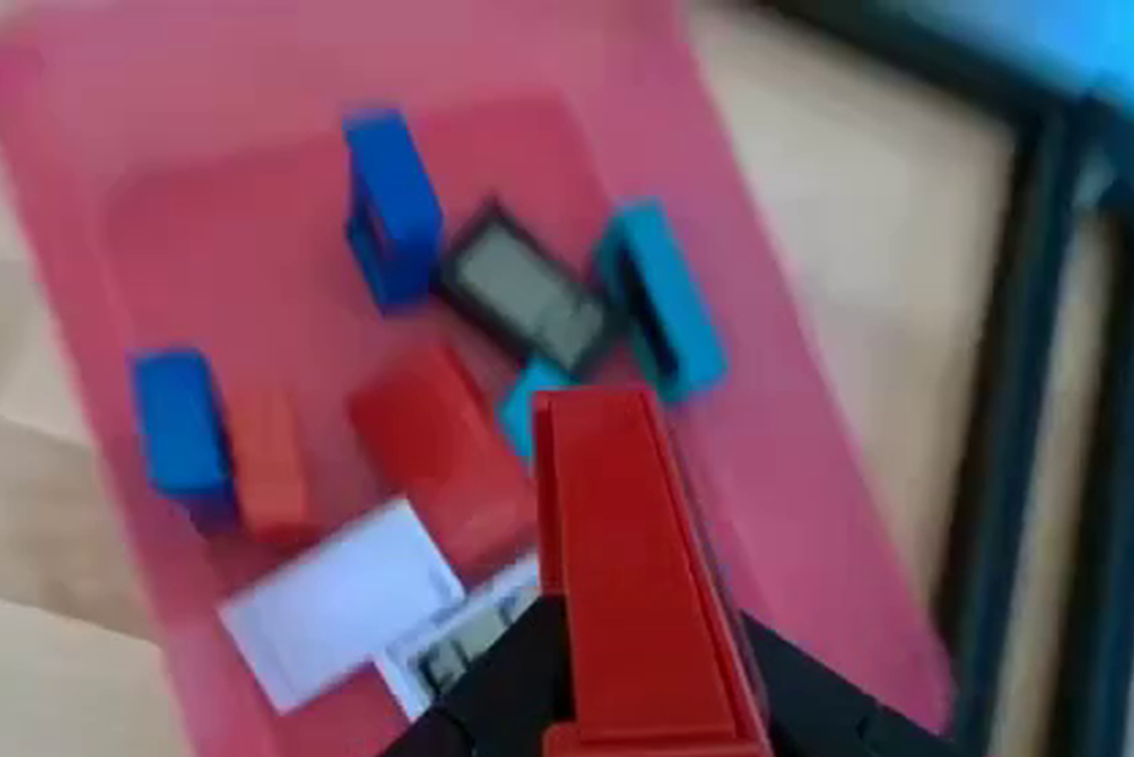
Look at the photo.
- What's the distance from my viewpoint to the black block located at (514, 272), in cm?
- Roughly 28.7 centimetres
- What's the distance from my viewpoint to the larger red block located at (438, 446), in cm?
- Roughly 25.9 centimetres
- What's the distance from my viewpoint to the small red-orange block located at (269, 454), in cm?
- Roughly 23.2 centimetres
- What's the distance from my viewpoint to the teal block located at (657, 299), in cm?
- Roughly 27.6 centimetres
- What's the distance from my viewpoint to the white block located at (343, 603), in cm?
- Roughly 25.1 centimetres
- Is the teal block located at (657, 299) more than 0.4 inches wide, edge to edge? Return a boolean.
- True
